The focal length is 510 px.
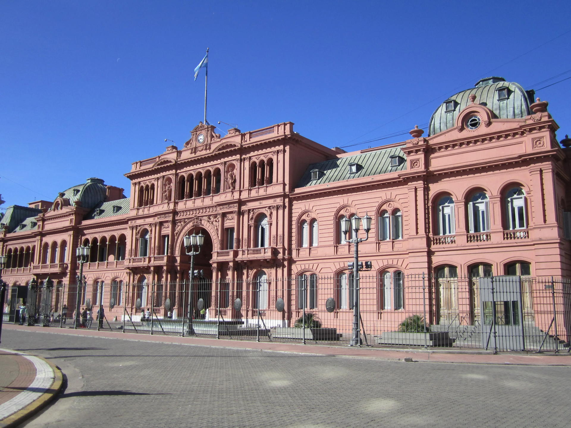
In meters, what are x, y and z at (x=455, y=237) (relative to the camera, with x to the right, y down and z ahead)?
(9.83, 1.38, 29.77)

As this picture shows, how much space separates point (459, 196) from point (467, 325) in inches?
298

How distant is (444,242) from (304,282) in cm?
993

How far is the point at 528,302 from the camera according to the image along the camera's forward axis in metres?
26.8

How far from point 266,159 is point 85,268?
27271 millimetres

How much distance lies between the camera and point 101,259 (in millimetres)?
55469

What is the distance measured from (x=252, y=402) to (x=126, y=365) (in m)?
6.95

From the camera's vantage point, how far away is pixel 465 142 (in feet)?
99.2

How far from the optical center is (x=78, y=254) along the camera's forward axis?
37.3 meters

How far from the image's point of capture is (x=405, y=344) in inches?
890

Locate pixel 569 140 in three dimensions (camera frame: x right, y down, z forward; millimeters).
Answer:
(17044, -4402, 30906)

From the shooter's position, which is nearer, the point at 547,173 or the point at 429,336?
the point at 429,336

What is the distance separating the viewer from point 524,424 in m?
8.84

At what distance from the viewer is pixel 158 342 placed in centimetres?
2506

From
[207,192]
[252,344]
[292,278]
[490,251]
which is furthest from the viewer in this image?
[207,192]

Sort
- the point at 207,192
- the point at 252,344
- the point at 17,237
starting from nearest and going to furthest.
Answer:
1. the point at 252,344
2. the point at 207,192
3. the point at 17,237

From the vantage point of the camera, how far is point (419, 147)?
103 feet

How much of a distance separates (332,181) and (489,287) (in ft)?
58.7

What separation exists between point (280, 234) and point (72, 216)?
3022 cm

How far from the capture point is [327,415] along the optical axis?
923cm

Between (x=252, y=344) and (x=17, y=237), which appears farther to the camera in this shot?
(x=17, y=237)

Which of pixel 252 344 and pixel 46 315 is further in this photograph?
pixel 46 315

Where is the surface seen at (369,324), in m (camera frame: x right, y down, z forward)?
(5.28, 6.93, 32.38)
